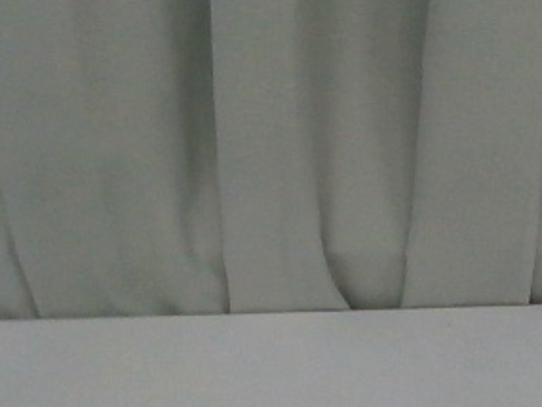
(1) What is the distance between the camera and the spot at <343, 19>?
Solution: 45.2 centimetres
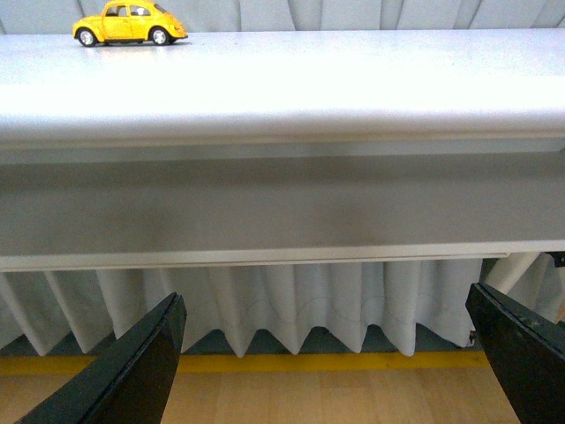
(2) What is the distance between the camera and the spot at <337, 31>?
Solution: 55.0 centimetres
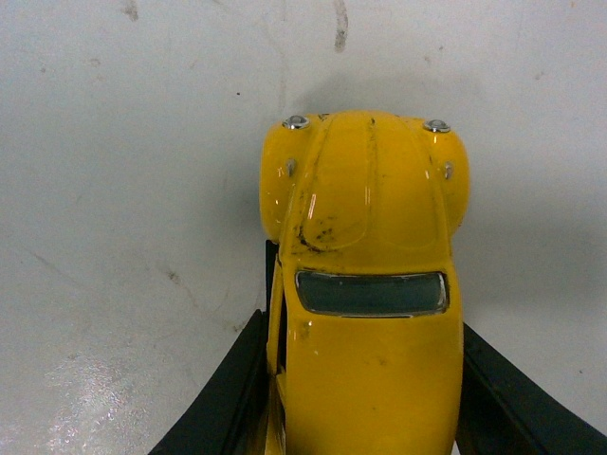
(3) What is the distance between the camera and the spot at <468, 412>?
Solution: 7.1 centimetres
